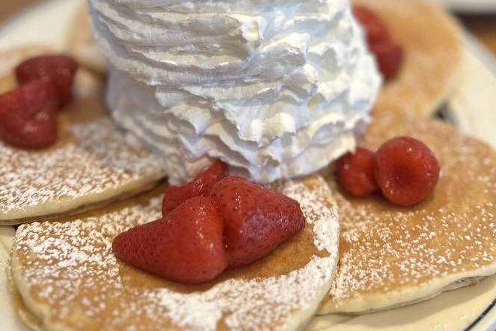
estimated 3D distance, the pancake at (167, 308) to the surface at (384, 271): 0.081 metres
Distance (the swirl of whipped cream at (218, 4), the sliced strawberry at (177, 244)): 0.091 metres
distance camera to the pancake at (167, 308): 0.356 metres
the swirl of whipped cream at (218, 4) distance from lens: 0.379 metres
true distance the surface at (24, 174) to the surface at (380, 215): 0.144 metres
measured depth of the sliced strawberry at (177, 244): 0.360 metres
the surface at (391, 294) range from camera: 0.365 metres
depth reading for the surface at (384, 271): 0.374 metres
